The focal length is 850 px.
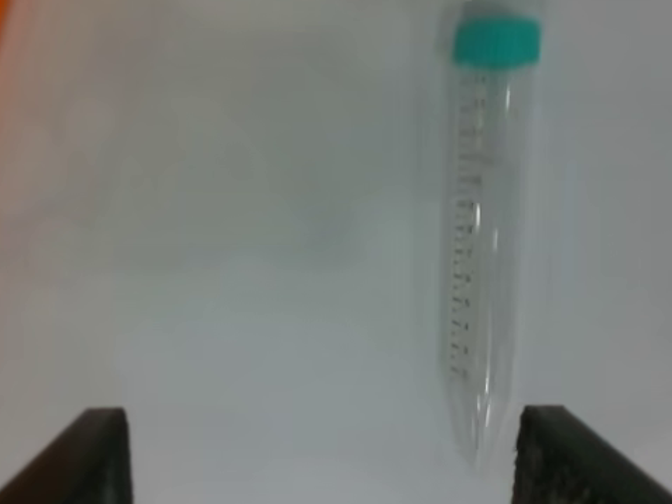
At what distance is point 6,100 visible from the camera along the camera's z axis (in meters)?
0.24

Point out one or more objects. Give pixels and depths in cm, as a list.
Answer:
- tube (485,226): 23.4 cm

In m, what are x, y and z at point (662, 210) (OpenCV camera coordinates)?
(0.086, -0.011, 0.232)

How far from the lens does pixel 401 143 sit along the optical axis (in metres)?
0.23

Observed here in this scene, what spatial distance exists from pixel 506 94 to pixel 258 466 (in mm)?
123

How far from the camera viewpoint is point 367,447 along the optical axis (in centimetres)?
23.7

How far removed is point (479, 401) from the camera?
23.5 cm

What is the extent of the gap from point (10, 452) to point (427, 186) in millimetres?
139

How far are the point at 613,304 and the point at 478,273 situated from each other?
0.04m

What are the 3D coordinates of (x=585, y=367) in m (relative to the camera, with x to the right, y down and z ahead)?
(0.067, 0.031, 0.234)

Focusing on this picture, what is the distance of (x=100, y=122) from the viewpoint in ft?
0.78

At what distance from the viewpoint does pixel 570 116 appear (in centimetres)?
23.2

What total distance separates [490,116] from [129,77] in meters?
0.10

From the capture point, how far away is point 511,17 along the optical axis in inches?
9.14

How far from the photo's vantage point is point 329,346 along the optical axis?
0.24 m
